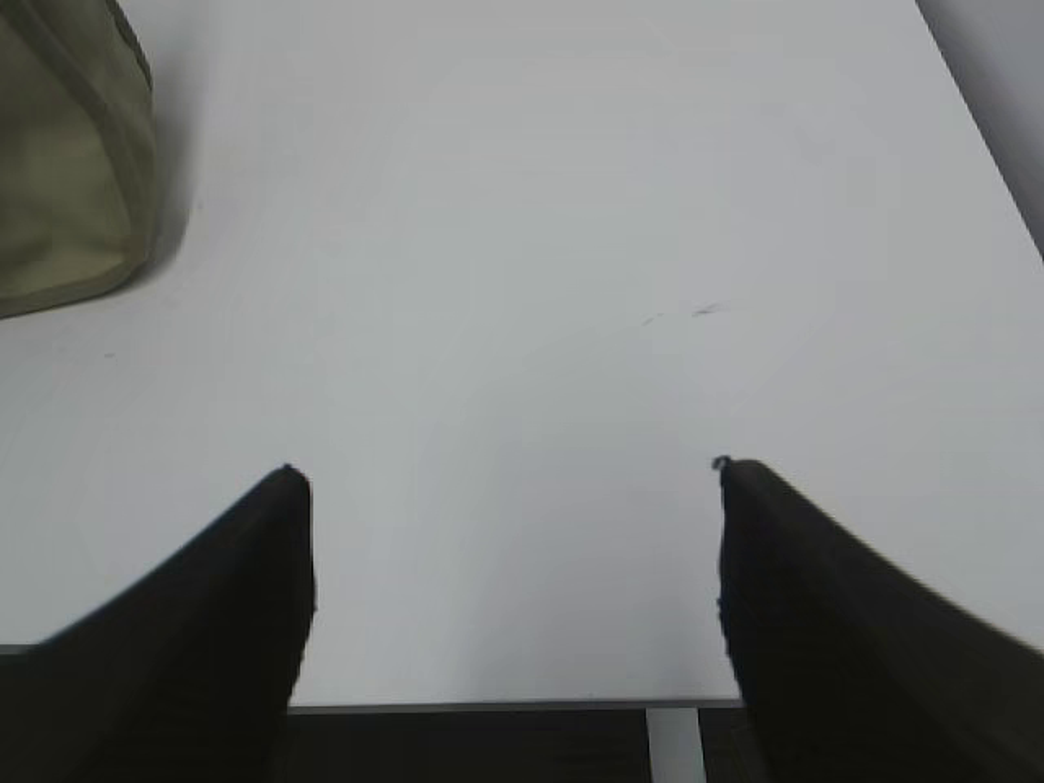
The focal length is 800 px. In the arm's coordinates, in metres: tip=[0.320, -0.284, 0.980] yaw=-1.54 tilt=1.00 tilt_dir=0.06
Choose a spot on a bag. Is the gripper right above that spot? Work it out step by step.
Bag: at (66, 163)
Where the gripper would land: (535, 750)
Offset right in the image ≈ -0.214 m
Offset up in the image ≈ 0.245 m
Image right, in the arm's axes = (cos(yaw), sin(yaw)) = (cos(-1.54), sin(-1.54)) = (0.031, -1.000)
Image up, in the arm's axes = (-sin(yaw), cos(yaw)) = (1.000, 0.031)
Move = offset right * image right + offset up * image up = -0.214 * (0.031, -1.000) + 0.245 * (1.000, 0.031) = (0.238, 0.222) m
Target = tip + move = (0.320, -0.284) + (0.238, 0.222) = (0.558, -0.062) m
Distance to move = sqrt(0.238^2 + 0.222^2) = 0.325 m
Lined up (within 0.02 m)? 0.325 >= 0.02, so no
